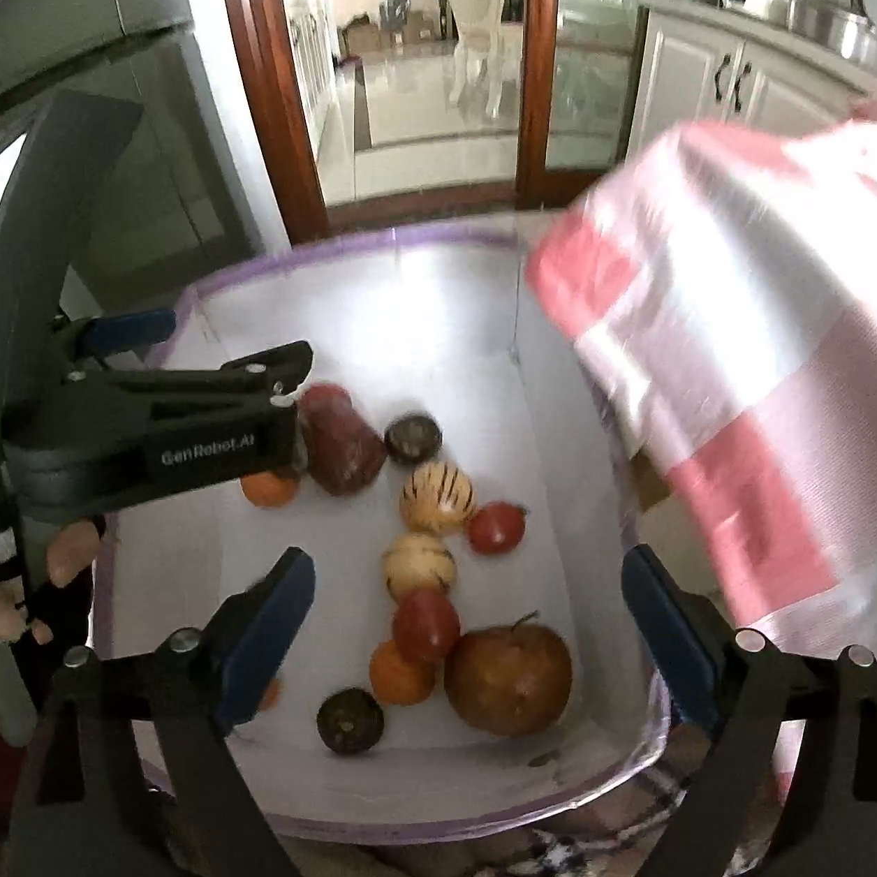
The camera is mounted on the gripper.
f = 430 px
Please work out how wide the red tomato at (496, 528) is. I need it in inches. roughly 1.4in
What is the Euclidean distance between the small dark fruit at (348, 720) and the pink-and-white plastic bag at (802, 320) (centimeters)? roughly 26.8cm
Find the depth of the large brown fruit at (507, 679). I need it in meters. roughly 0.184m
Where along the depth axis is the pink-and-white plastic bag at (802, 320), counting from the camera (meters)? roughly 0.087m
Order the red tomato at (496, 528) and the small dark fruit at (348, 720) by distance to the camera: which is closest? the small dark fruit
